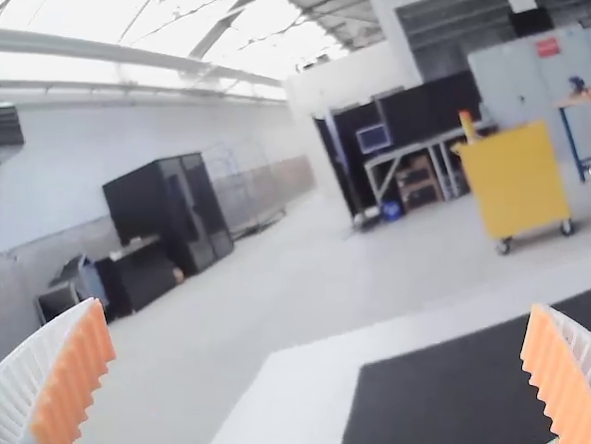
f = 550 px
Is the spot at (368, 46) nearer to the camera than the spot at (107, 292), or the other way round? spot at (107, 292)
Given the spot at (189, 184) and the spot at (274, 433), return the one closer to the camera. spot at (274, 433)
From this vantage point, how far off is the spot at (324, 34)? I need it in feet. 27.9
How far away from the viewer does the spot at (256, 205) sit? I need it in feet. 29.6
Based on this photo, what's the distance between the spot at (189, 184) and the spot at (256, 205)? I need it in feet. 6.0
